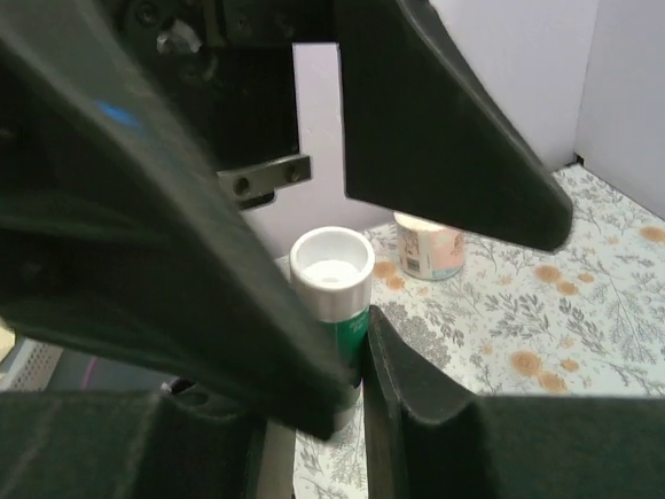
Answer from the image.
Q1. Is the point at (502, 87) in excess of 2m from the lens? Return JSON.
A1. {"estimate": false}

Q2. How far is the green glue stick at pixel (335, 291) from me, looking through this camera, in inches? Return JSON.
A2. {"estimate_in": 3.9}

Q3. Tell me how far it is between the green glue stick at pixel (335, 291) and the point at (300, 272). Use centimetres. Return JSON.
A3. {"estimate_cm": 0.9}

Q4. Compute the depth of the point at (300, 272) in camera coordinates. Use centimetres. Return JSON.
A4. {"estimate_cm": 10.0}

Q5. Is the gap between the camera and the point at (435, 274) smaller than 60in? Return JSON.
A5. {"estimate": true}

